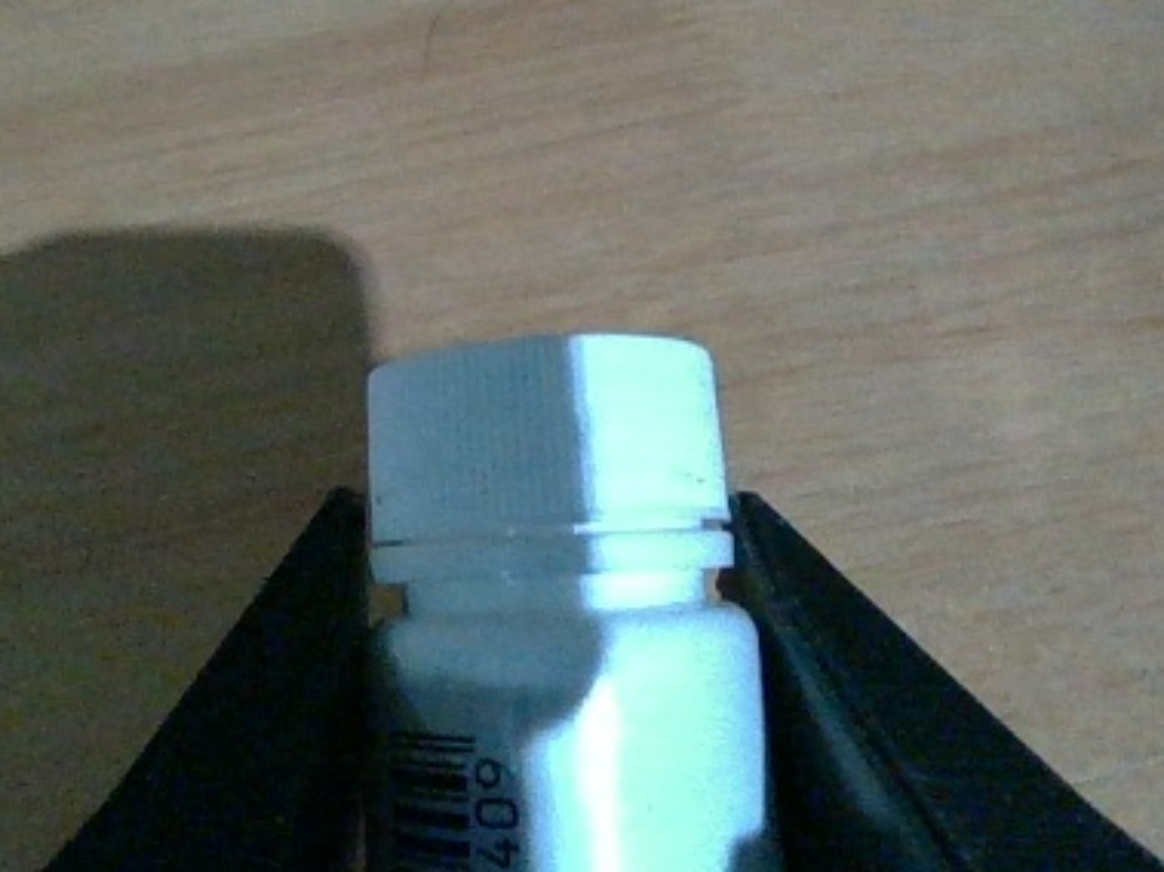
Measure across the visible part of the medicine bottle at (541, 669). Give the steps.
Physical span ~ 2.6 cm
Opposite edges: (370, 681), (756, 654)
Span in the image = sqrt((756 - 370)**2 + (681 - 654)**2) = 387 px
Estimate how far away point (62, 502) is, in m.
0.147
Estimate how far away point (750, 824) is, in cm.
7.8
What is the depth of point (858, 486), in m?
0.145
